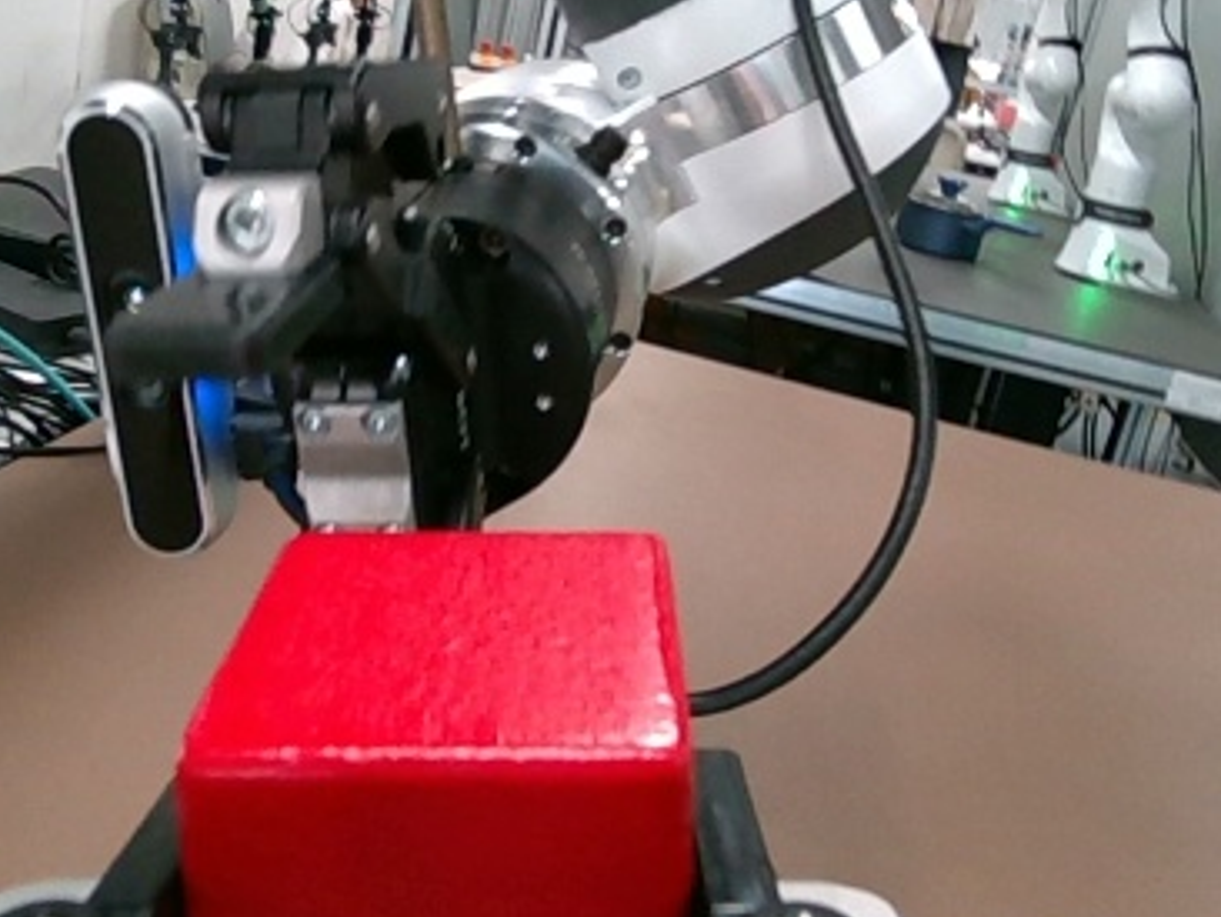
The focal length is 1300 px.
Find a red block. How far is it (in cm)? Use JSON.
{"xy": [438, 761], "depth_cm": 11.9}
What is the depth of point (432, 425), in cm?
31.5
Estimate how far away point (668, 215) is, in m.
0.390
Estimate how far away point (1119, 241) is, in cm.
250.9
